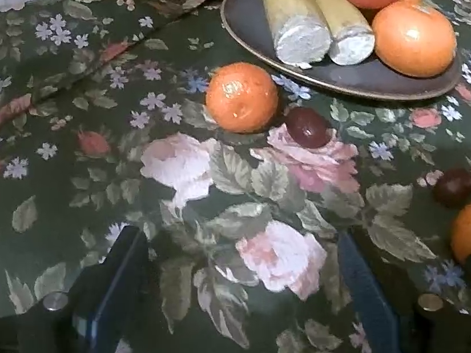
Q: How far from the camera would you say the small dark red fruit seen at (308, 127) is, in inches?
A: 7 in or so.
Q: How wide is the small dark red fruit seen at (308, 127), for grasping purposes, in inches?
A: Probably around 1 in.
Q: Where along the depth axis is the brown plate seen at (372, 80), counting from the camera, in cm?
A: I'd estimate 22 cm.
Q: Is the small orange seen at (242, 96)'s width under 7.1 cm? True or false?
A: True.
